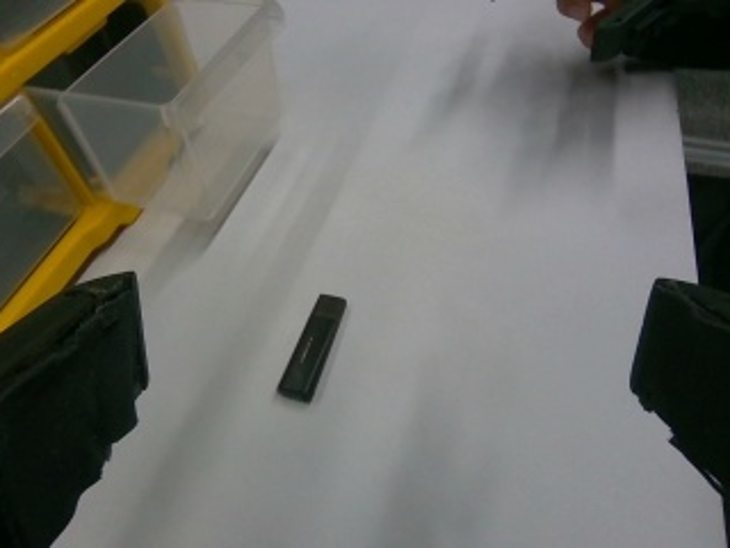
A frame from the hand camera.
What distance is the stick at (311,348) from the camera at? I need it in mm. About 253 millimetres.
If I'm looking through this camera, how far away is the spot at pixel (368,92)? I need it in mm. About 410 millimetres.
Which one is closer up, the spot at pixel (409,521) or the spot at pixel (51,291)? The spot at pixel (409,521).
